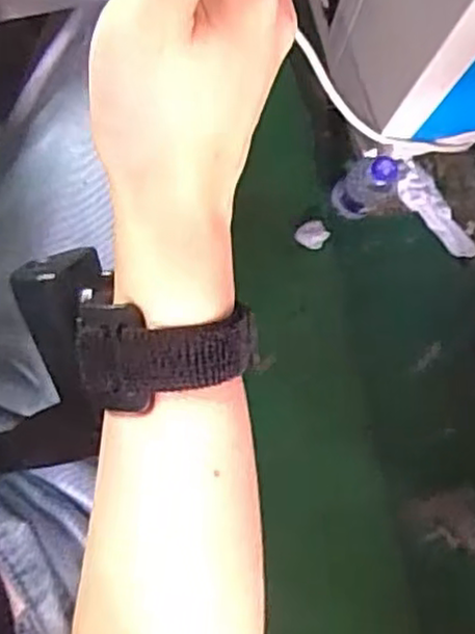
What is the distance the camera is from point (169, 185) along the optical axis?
23.5 cm

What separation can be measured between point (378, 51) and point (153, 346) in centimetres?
78.0

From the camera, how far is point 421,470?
42.33 inches

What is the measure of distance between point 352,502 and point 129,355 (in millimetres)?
884

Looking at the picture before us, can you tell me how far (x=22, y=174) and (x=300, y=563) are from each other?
0.775m

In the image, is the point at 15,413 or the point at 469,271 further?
the point at 469,271

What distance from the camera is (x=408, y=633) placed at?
3.489ft

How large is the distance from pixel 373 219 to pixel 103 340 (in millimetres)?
878

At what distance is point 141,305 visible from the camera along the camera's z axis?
0.251 metres

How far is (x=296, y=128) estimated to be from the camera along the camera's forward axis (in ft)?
3.492

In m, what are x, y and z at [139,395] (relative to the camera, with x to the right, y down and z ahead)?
(-0.032, 0.025, 0.257)

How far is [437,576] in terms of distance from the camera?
3.508 feet

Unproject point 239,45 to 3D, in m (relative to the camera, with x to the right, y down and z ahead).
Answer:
(0.001, -0.084, 0.222)

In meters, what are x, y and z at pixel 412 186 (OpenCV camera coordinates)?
(0.250, -0.187, 1.070)

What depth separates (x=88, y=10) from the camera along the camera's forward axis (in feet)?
1.357

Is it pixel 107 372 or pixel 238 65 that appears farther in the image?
pixel 107 372

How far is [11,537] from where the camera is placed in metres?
0.393

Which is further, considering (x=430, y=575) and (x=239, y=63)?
(x=430, y=575)

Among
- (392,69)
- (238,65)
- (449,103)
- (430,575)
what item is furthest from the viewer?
(430,575)

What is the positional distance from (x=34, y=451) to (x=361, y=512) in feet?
2.488

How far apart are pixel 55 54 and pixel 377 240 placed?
0.724 metres

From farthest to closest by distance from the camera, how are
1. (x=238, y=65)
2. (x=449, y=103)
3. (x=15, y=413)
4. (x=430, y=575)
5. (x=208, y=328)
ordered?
(x=430, y=575), (x=449, y=103), (x=15, y=413), (x=208, y=328), (x=238, y=65)

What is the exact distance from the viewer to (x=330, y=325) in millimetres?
1090
